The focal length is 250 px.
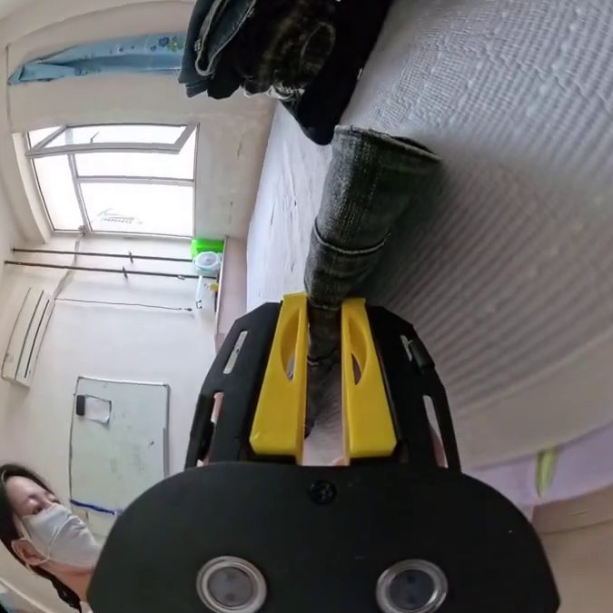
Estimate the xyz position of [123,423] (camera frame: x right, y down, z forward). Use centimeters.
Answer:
(-158.7, 101.5, 175.2)

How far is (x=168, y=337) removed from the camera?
231.0cm

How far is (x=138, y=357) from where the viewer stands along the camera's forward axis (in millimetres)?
2110

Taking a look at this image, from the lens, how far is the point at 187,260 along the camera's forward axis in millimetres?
2765

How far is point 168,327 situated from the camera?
7.741ft

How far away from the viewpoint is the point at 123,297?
2.350m

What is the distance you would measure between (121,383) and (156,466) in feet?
2.595

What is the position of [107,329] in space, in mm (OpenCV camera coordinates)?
(-2006, 252, 2130)

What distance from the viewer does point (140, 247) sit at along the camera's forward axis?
2688mm

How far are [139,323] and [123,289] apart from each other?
0.481 m

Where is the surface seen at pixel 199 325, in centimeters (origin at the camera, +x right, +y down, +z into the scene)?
(-108.4, 19.8, 245.9)

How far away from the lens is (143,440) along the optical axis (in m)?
1.740

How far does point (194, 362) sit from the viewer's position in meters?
2.251

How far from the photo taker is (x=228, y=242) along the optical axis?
2.718 metres
